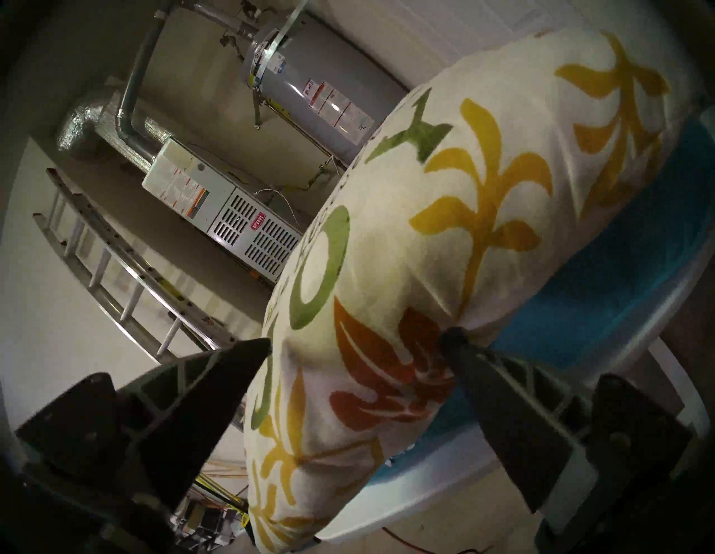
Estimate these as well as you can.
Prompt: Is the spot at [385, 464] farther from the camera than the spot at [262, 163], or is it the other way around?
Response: the spot at [262, 163]

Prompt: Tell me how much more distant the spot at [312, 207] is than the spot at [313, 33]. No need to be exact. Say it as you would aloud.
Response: eight hundred sixty-seven millimetres

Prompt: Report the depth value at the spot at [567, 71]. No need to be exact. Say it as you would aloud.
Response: sixty-six millimetres

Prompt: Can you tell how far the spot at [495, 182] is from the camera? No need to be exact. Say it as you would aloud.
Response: eighty-one millimetres

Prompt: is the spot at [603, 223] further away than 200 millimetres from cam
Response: no

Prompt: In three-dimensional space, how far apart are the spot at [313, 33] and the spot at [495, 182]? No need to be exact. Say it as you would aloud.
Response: two thousand twelve millimetres

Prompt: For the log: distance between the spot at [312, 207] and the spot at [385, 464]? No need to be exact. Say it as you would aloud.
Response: two thousand two hundred seventy-nine millimetres

